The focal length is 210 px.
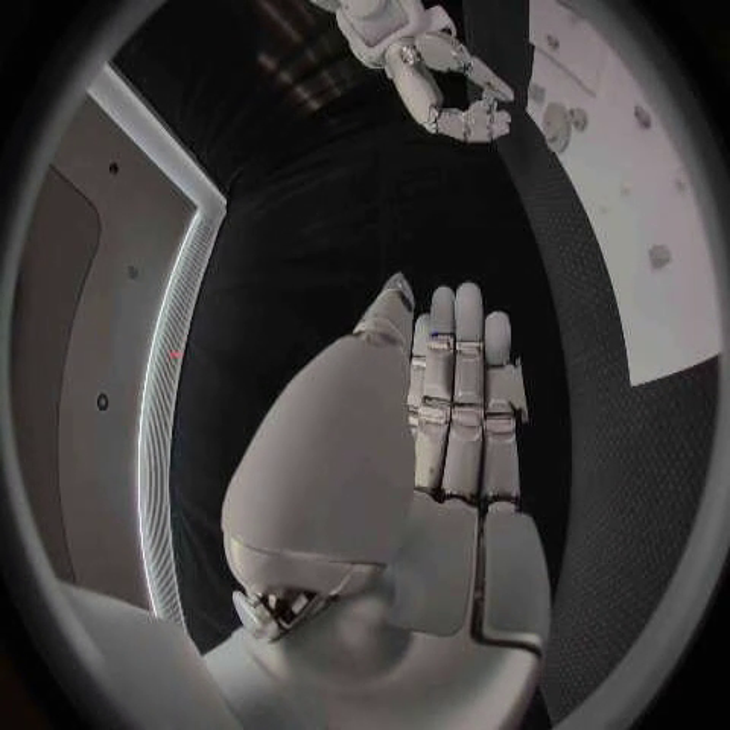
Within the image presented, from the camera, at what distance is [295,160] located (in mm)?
1134

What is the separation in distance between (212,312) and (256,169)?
0.970 metres

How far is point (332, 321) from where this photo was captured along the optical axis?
71.0 cm

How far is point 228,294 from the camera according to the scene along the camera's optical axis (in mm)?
958

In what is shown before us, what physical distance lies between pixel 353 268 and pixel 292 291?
27.8 centimetres

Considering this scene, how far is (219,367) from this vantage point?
0.827 m

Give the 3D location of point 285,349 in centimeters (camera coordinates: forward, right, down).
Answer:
(74.9, -31.5, -4.9)

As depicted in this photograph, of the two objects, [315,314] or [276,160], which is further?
[276,160]

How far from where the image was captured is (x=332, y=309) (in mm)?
721

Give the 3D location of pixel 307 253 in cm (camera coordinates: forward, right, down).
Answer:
(84.5, -26.7, -39.7)

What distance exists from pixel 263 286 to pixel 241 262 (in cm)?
31.8

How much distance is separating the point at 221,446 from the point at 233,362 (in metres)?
0.299

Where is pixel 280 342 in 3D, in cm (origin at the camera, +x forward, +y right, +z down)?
(76.5, -34.2, -7.0)

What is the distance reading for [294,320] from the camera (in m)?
0.770

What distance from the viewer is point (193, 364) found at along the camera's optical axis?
0.880 meters

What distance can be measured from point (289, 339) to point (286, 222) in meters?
0.591

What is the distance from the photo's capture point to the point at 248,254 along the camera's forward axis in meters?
1.000

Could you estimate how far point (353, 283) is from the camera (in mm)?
714

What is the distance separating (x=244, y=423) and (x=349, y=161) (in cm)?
114.3

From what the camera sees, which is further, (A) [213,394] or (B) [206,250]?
(B) [206,250]

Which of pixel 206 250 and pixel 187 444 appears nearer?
pixel 187 444
